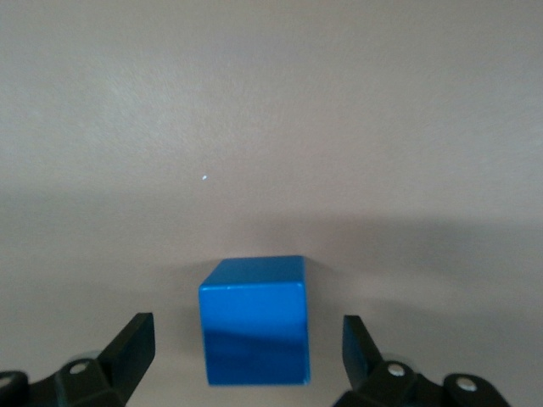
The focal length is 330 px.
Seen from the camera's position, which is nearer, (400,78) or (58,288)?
(400,78)

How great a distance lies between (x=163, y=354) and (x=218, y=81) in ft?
0.549

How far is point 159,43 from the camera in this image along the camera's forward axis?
0.611ft

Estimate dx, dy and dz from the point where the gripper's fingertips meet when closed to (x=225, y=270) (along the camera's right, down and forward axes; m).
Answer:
(-0.014, -0.026, 0.005)

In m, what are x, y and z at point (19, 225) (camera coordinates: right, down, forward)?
(-0.158, 0.013, 0.202)

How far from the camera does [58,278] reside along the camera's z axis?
203mm

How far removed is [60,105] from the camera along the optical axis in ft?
0.635

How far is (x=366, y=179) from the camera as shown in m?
0.185

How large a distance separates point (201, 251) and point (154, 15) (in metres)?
0.138

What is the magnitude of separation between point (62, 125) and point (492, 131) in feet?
0.810

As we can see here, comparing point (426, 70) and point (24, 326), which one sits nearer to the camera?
point (426, 70)

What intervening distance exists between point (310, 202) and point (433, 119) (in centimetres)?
8.2

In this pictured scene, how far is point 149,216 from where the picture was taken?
0.196 m

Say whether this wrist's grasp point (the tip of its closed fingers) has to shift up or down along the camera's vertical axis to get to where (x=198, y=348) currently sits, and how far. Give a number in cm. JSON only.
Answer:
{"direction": "down", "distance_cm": 2.9}

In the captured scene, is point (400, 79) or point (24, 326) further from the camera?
point (24, 326)

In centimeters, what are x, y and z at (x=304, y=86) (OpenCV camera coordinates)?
(1.7, -6.6, 18.3)

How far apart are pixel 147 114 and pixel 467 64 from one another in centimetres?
18.0

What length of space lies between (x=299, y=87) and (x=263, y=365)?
14.3 centimetres

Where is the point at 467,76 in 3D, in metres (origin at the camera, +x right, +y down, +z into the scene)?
(0.105, -0.070, 0.177)

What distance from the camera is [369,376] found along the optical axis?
107 millimetres

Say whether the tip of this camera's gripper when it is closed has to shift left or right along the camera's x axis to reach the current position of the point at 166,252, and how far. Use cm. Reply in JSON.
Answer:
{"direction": "left", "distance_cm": 5.3}

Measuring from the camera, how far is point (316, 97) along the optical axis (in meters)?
0.183

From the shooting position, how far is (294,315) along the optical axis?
0.465 ft

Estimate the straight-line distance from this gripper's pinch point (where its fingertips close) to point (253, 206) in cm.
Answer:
6.5

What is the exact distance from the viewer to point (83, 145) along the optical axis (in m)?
0.195
